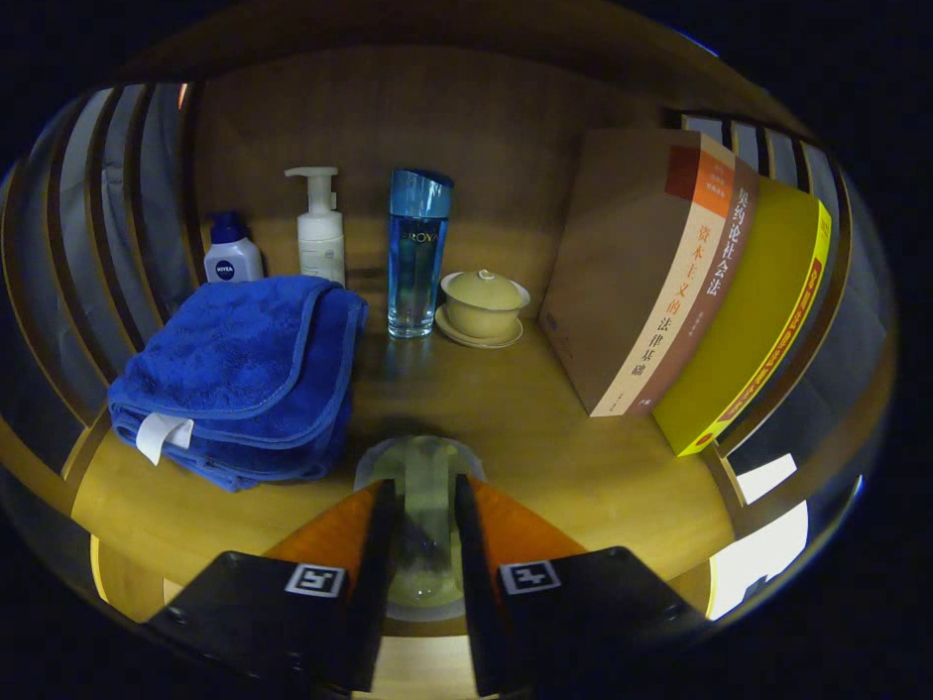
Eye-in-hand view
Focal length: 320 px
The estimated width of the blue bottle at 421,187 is 50mm.
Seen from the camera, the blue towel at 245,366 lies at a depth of 186mm.
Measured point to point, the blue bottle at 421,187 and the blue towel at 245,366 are 217mm apart.
